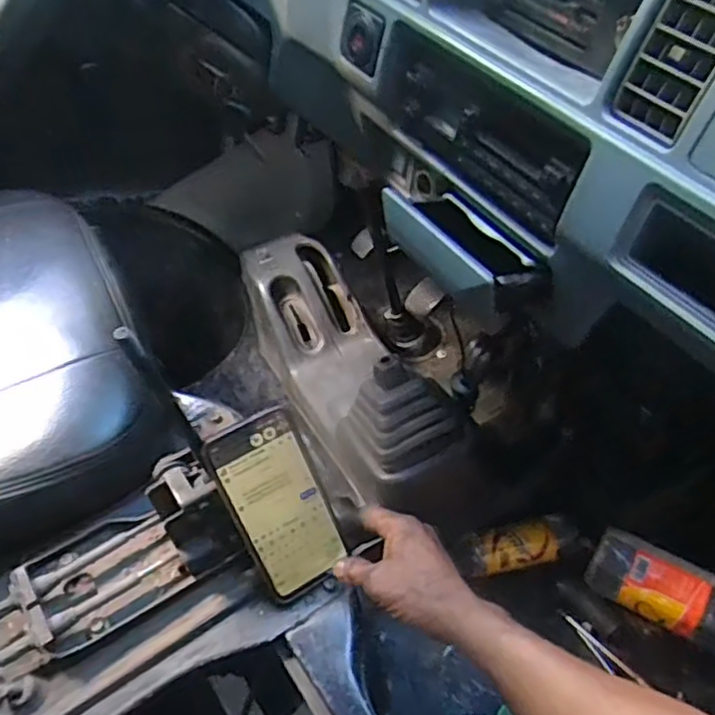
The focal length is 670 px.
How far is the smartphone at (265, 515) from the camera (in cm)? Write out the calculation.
Edge pixels: (238, 422), (319, 580)
True span parallel to the image plane ≈ 15.1 cm
Span in pixels = √((319 − 238)² + (580 − 422)²) = 178 px
Depth = focal length × true span ÷ span in pixels = 670 × 15.1 ÷ 178 = 56.8 cm
